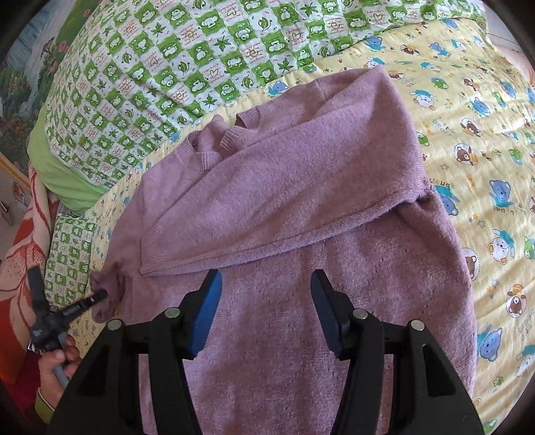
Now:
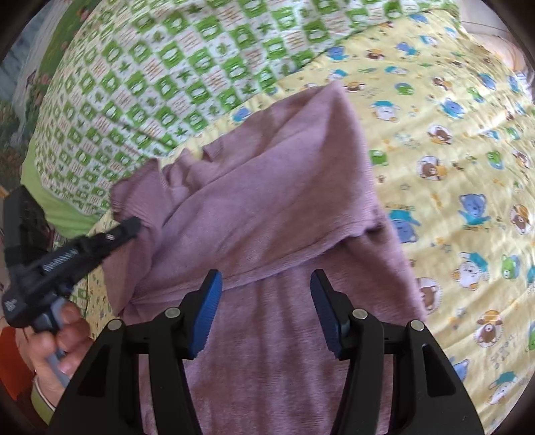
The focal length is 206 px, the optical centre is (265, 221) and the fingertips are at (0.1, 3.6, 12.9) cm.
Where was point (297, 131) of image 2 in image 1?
[345, 104]
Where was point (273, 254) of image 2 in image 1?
[323, 218]
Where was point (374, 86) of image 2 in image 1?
[412, 77]
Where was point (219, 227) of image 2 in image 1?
[257, 192]
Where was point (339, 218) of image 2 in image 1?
[396, 183]
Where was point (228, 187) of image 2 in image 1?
[271, 150]
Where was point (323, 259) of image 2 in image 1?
[375, 225]
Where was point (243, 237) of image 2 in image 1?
[285, 202]
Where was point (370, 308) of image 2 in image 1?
[423, 273]
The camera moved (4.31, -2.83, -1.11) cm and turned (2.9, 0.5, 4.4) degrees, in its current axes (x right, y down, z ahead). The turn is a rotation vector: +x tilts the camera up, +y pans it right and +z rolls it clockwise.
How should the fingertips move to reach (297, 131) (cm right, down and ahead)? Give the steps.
Match in image 1: (345, 104)
Lens distortion: too large to triangulate
Depth by eye ≈ 20.3 cm
Right of the camera ≈ 3.4 cm
Down from the camera ≈ -9.6 cm
From the fingertips = (right, down, depth) - fingertips = (3.4, -9.6, 20.3) - (0.1, 3.6, 12.9) = (3.3, -13.2, 7.4) cm
Would closing now pinch that exact spot? no
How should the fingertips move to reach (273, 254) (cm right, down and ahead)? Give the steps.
Match in image 1: (323, 218)
Lens distortion: small
Corrected for the turn = (323, 218) rotated by (-2.9, -0.5, -4.4) degrees = (321, 224)
Parallax in x = 321 - 273 = 48 px
Pixels from centre = 321 - 265 = 56 px
Depth = (focal length · move right - pixels from centre · move ahead) / parallax = (206 · 4.31 - 56 · (-1.11)) / 48 = (887.86 - (-62.16)) / 48 = 950.02 / 48 = 19.8 cm
Right of the camera = (x - centre x) · depth / focal length = (273 - 265) · 19.8 / 206 = 0.8 cm
Down from the camera = (y - centre y) · depth / focal length = (254 - 221) · 19.8 / 206 = 3.2 cm
From the fingertips = (right, down, depth) - fingertips = (0.8, 3.2, 19.8) - (0.1, 3.6, 12.9) = (0.7, -0.4, 6.9) cm
Would closing now pinch that exact spot? no
